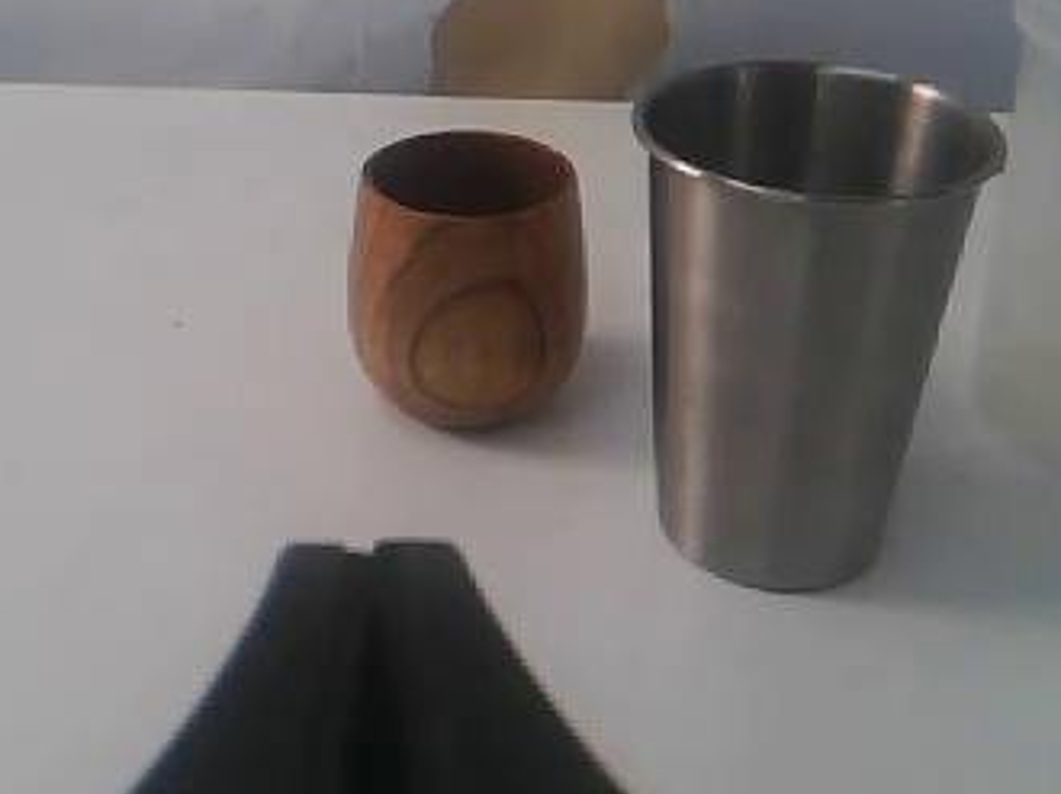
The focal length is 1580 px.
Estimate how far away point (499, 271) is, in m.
0.459
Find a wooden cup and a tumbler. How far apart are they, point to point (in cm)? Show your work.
Wooden cup: at (471, 281), depth ~ 45.9 cm
Tumbler: at (818, 313), depth ~ 37.6 cm
Offset in the image plane ~ 7.5 cm
Depth offset = 45.9 - 37.6 = 8.3 cm
Distance = sqrt(offset in the image plane**2 + depth offset**2) = sqrt(7.5**2 + 8.3**2) = 11.2 cm
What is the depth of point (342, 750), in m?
0.087
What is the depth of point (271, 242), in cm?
62.0
